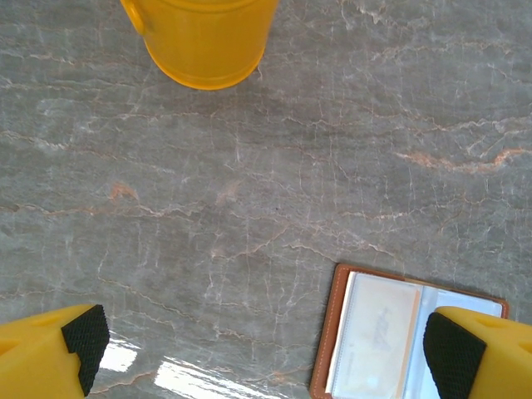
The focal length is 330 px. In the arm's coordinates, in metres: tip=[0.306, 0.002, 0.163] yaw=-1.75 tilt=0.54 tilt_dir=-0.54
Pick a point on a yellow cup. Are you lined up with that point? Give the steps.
Yellow cup: pixel (208, 43)
Where the gripper would land: (226, 257)
Gap right in the picture ≈ -0.014 m
Gap up in the picture ≈ 0.128 m
Picture right, in the arm's axes = (cos(yaw), sin(yaw)) = (cos(-1.75), sin(-1.75)) = (-0.178, -0.984)
Picture up, in the arm's axes = (-sin(yaw), cos(yaw)) = (0.984, -0.178)
Move = gap right × picture right + gap up × picture up = -0.014 × (-0.178, -0.984) + 0.128 × (0.984, -0.178) = (0.128, -0.009) m
Goal = tip + move = (0.306, 0.002) + (0.128, -0.009) = (0.434, -0.007) m
Length of the move = √(0.128² + (-0.009)²) = 0.128 m
Lined up (within 0.02 m)? 0.128 ≥ 0.02, so no
